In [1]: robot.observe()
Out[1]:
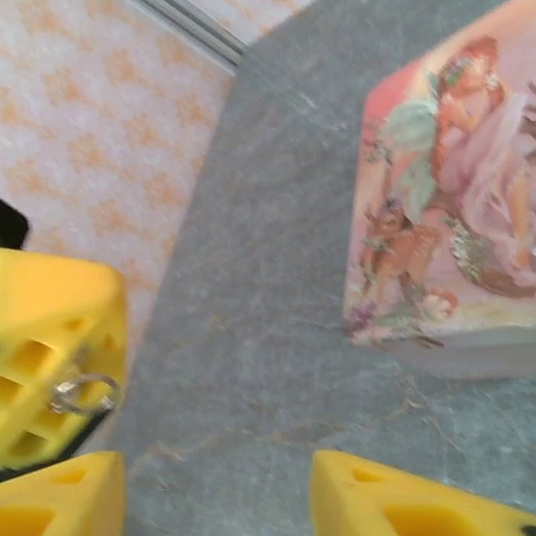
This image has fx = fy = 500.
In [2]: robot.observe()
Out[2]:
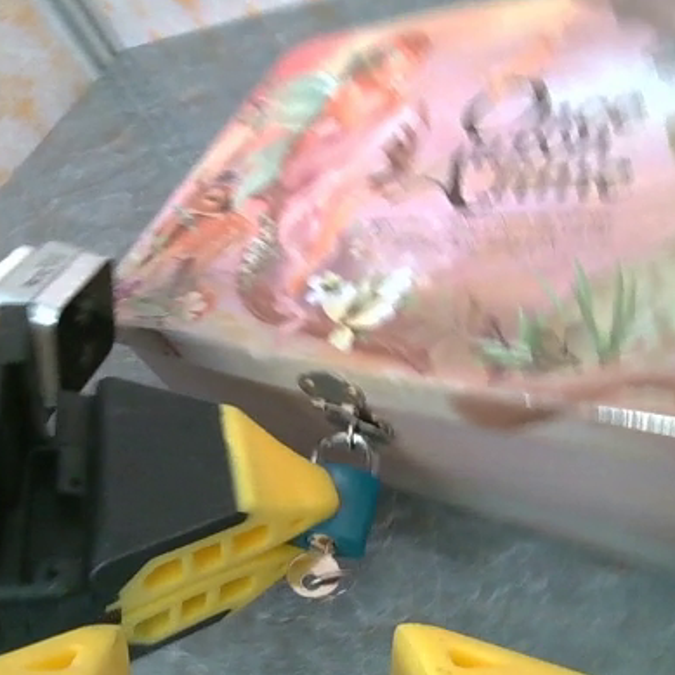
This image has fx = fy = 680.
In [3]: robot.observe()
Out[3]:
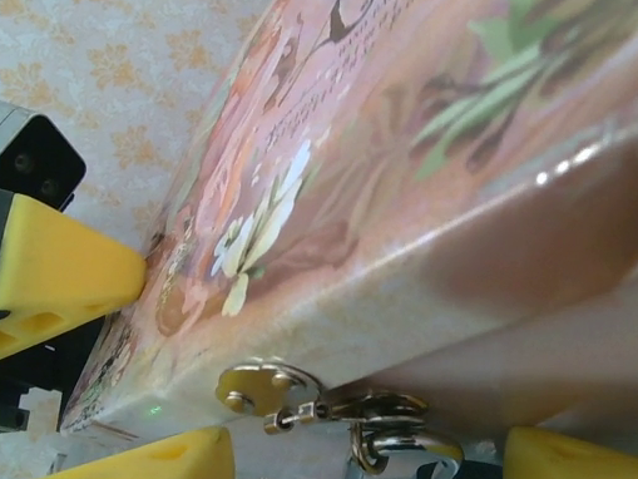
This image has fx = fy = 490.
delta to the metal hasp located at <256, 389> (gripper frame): Left 1.7 centimeters, then up 2.3 centimeters, then back 1.0 centimeters
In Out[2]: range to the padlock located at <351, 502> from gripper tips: 9.8 centimeters
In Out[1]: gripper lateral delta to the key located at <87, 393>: Left 3.8 centimeters
